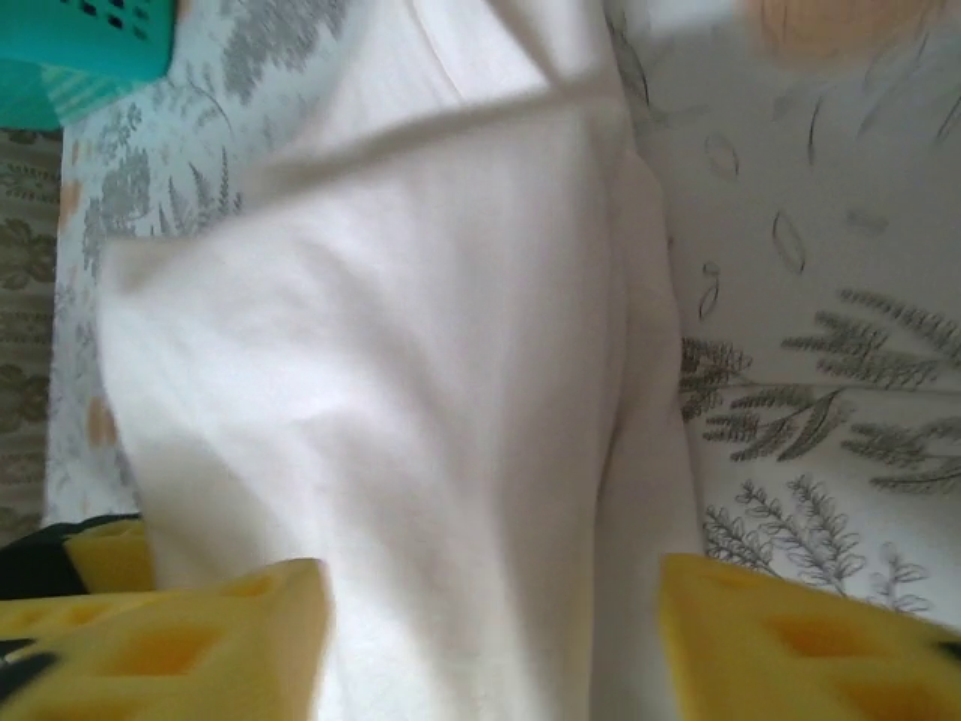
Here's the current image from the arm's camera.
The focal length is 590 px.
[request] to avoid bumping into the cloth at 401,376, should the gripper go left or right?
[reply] Right
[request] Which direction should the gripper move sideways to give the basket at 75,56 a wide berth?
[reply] Right
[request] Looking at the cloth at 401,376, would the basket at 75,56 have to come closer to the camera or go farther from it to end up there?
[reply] Closer
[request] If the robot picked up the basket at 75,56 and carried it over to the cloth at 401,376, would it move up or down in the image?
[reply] Down
